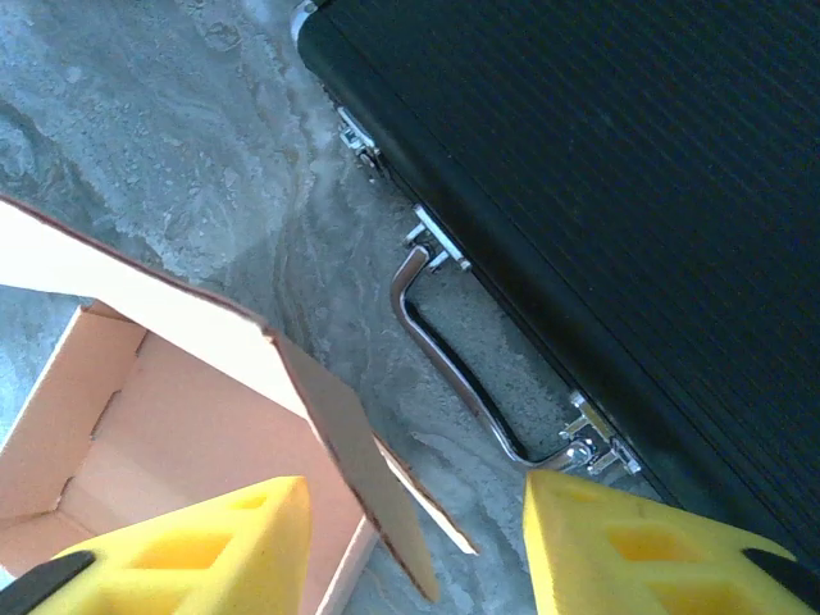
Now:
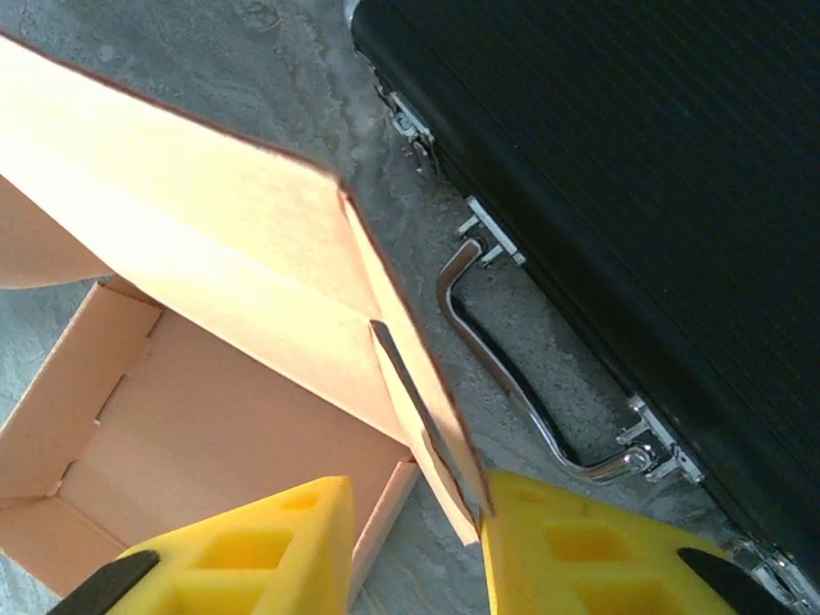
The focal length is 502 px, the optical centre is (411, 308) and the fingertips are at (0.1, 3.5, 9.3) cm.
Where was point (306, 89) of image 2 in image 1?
[267, 105]
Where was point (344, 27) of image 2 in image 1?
[293, 46]
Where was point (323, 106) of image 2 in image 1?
[283, 122]
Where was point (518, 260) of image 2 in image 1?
[463, 265]
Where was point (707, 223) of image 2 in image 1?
[630, 225]
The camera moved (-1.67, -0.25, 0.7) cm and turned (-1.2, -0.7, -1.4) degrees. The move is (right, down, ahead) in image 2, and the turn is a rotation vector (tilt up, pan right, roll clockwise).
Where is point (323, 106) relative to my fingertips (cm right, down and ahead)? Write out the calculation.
Same point in image 1: (283, 122)
Lens distortion: small
With the camera's turn undone = (283, 122) rotated by (1.2, 0.7, 1.4) degrees = (293, 108)
Disparity in x = 293 - 323 = -30 px
Pixels from centre = 293 - 411 = -118 px
Depth = (focal length * move right - pixels from centre * move ahead) / disparity = (502 * (-1.67) - (-118) * 0.7) / (-30) = (-838.34 - (-82.6)) / (-30) = -755.74 / (-30) = 25.2 cm
Right of the camera = (x - centre x) * depth / focal length = (323 - 411) * 25.2 / 502 = -4.4 cm
Down from the camera = (y - centre y) * depth / focal length = (106 - 308) * 25.2 / 502 = -10.1 cm
Offset = (right, down, depth) - fingertips = (-4.4, -10.1, 25.2) - (0.1, 3.5, 9.3) = (-4.5, -13.6, 15.9) cm
If I closed now, would that point be between the fingertips? no
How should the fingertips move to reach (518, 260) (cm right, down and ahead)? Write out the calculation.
Same point in image 1: (463, 265)
Lens distortion: small
With the camera's turn undone = (463, 265) rotated by (1.2, 0.7, 1.4) degrees = (470, 256)
Disparity in x = 470 - 518 = -48 px
Pixels from centre = 470 - 411 = 59 px
Depth = (focal length * move right - pixels from centre * move ahead) / disparity = (502 * (-1.67) - 59 * 0.7) / (-48) = (-838.34 - 41.3) / (-48) = -879.64 / (-48) = 18.3 cm
Right of the camera = (x - centre x) * depth / focal length = (518 - 411) * 18.3 / 502 = 3.9 cm
Down from the camera = (y - centre y) * depth / focal length = (260 - 308) * 18.3 / 502 = -1.7 cm
Offset = (right, down, depth) - fingertips = (3.9, -1.7, 18.3) - (0.1, 3.5, 9.3) = (3.8, -5.2, 9.0) cm
If I closed now, would that point be between the fingertips? no
